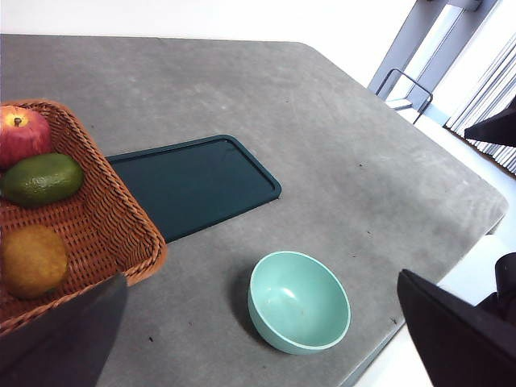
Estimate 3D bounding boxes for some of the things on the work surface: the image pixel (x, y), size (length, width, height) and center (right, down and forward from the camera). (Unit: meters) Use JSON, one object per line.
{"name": "mint green bowl", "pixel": [295, 302], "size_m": [0.117, 0.113, 0.050], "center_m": [0.041, 0.133, 0.431]}

